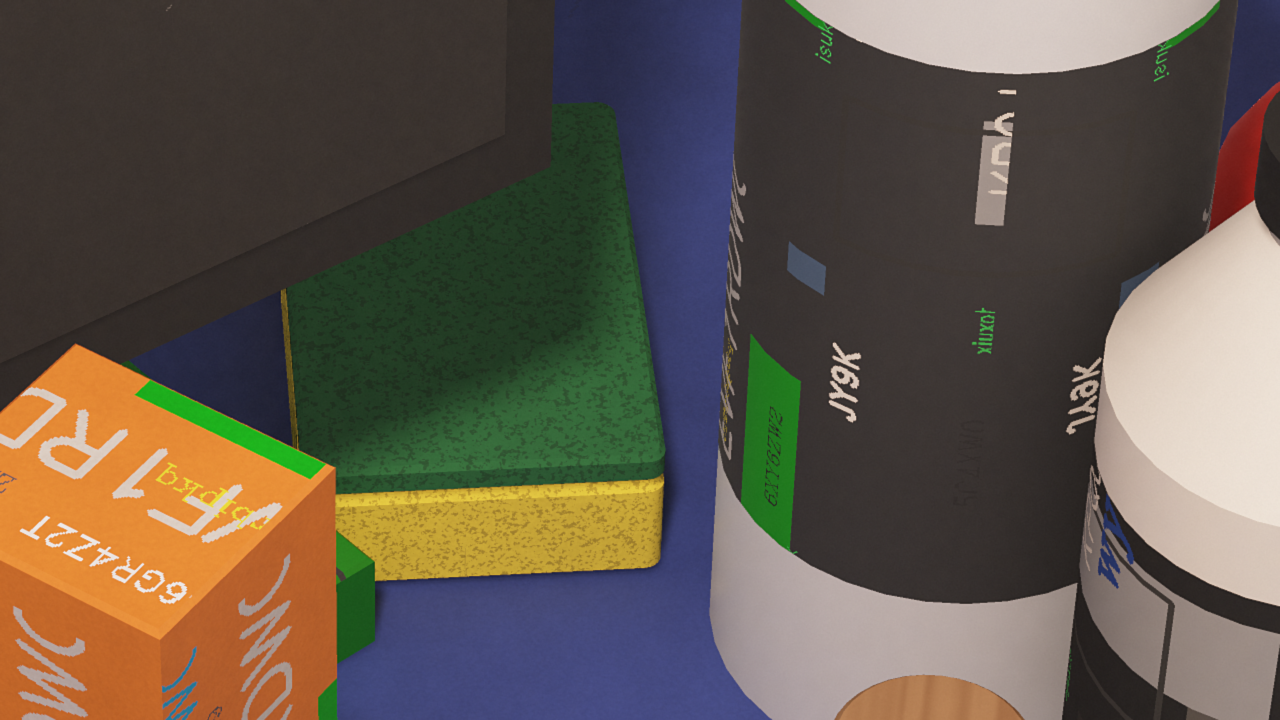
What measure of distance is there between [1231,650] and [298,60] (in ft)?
0.547

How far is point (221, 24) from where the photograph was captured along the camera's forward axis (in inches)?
31.27

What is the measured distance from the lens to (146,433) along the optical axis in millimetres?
730

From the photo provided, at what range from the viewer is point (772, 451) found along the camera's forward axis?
3.007ft

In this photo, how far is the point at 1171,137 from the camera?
2.845 ft

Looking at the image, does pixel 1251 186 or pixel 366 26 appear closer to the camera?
pixel 366 26

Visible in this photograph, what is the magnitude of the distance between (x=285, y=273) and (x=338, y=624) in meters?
0.132

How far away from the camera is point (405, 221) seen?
844mm

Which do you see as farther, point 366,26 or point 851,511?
point 851,511

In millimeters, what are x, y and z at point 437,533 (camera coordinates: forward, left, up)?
(966, 34, -29)

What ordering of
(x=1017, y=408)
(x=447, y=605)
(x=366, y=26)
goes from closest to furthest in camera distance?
1. (x=366, y=26)
2. (x=1017, y=408)
3. (x=447, y=605)

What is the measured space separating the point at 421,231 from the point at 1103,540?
0.179 m

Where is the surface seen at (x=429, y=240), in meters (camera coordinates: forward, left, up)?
(0.998, 0.037, 0.021)

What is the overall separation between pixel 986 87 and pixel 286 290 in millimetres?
186

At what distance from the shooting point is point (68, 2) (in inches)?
30.43

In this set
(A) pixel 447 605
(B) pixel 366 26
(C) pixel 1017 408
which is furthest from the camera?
(A) pixel 447 605

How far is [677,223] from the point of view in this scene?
104.6 centimetres

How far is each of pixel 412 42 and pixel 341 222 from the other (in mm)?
31

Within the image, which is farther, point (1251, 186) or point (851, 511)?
point (1251, 186)

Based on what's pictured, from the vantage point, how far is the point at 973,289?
2.865ft

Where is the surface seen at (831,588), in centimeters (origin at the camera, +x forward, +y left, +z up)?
(92.4, -3.1, -3.7)

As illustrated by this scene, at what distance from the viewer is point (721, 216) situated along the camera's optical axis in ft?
3.438
